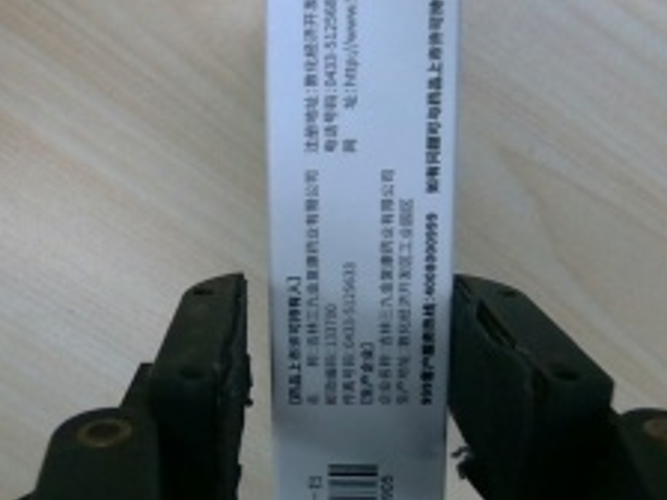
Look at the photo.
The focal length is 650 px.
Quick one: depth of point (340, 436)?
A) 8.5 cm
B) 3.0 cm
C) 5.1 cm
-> A
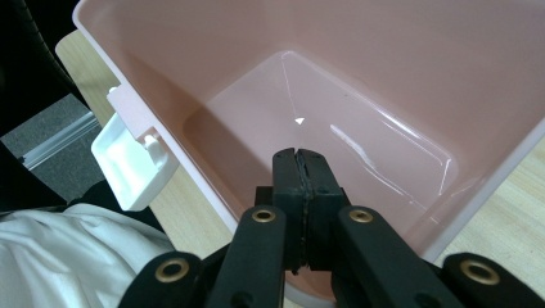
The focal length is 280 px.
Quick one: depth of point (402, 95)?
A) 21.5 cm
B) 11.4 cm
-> A
